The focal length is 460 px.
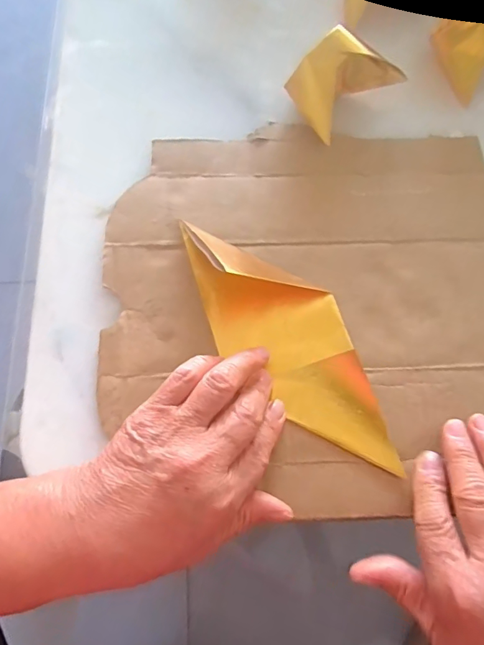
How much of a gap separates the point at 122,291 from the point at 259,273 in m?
0.096

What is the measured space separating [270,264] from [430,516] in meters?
0.186

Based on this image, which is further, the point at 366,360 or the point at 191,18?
the point at 191,18

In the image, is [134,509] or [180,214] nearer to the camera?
[134,509]

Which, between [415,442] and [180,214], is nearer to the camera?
[415,442]

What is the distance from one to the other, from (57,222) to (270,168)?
6.53 inches

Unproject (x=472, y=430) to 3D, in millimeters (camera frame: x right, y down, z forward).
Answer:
(142, 66, 283)

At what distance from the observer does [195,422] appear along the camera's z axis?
24.5 cm

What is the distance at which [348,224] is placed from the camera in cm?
34.0

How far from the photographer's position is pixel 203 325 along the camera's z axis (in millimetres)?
314

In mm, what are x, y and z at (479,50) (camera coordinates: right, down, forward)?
(181, -208, 352)

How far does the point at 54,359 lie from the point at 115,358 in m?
0.045

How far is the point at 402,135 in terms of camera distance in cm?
37.3

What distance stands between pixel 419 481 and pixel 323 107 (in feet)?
0.892

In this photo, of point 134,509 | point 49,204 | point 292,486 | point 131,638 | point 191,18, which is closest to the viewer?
point 134,509

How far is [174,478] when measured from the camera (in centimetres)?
22.8

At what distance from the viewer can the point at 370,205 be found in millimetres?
345

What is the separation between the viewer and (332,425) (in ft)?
0.980

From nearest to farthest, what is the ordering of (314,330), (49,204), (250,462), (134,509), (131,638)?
(134,509) → (250,462) → (314,330) → (49,204) → (131,638)

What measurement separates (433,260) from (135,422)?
0.755ft

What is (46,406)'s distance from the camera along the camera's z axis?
11.88 inches

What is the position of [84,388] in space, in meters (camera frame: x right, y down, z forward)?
(-0.105, 0.044, 0.307)

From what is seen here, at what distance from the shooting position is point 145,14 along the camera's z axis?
40.1 centimetres
